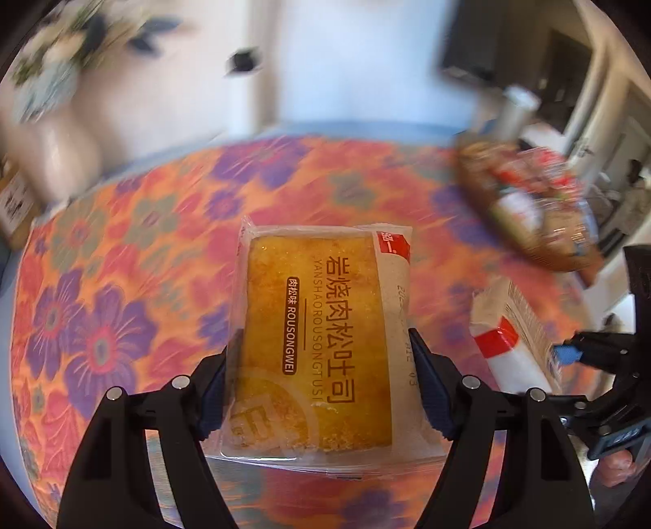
From the camera, the spot at pixel (x=182, y=125) is more distant than the spot at pixel (x=202, y=198) by 6.1 cm.
Relative to the spot at pixel (x=191, y=331), the spot at pixel (x=306, y=161) is further back by 11.5 cm.
In camera coordinates, the spot at pixel (x=318, y=292) has a depth of 10.9 cm.
The spot at pixel (x=175, y=353) is at a depth of 15.1 cm.
